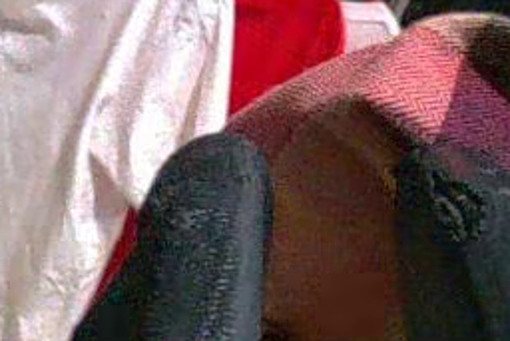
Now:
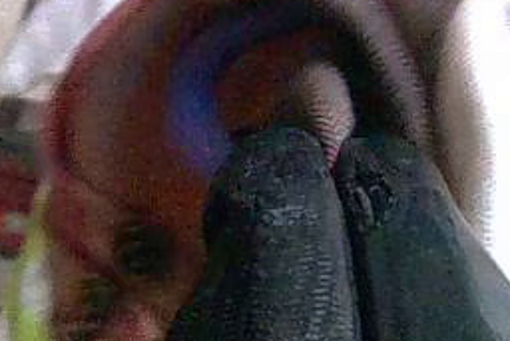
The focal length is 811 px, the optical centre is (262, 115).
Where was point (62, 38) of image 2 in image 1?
out of view
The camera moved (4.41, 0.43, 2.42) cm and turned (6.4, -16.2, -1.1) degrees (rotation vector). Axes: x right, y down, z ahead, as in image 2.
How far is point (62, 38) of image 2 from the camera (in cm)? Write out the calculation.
Same point in image 1: out of view, so can't triangulate
Depth ≈ 77.3 cm
